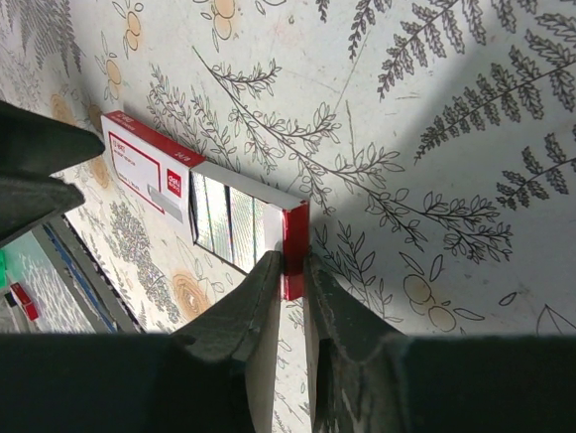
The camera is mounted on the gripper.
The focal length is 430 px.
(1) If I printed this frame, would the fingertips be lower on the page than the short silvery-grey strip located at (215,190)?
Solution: Yes
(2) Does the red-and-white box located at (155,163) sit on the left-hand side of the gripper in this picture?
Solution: Yes
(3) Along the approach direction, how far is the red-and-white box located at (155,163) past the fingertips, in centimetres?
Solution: 4.9
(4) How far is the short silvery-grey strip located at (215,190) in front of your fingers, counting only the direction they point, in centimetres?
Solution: 2.5
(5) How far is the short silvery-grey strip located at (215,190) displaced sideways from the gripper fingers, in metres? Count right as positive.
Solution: -0.029
